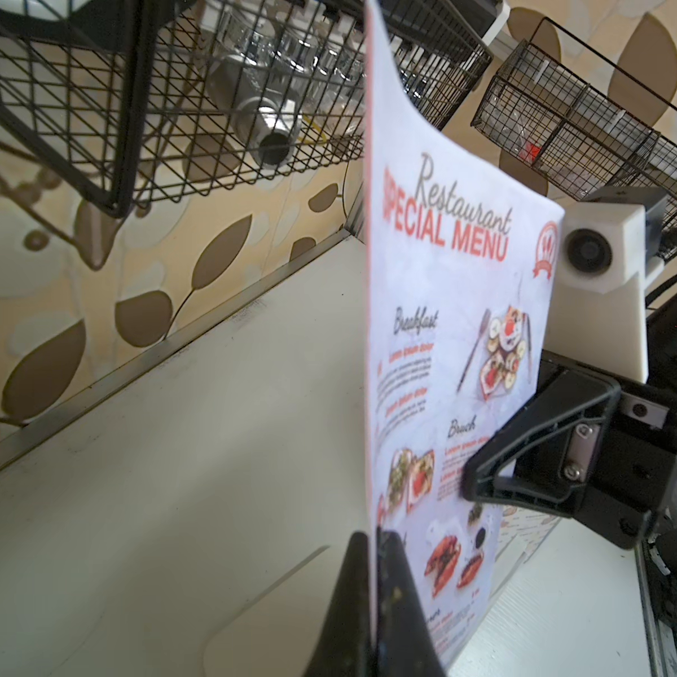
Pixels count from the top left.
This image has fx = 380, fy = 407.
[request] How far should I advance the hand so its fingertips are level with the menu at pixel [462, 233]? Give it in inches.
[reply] I'd say 1.5 inches.
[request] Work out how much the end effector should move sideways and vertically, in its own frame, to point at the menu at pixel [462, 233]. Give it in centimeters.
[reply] Move 2.3 centimeters to the right and 6.6 centimeters up.
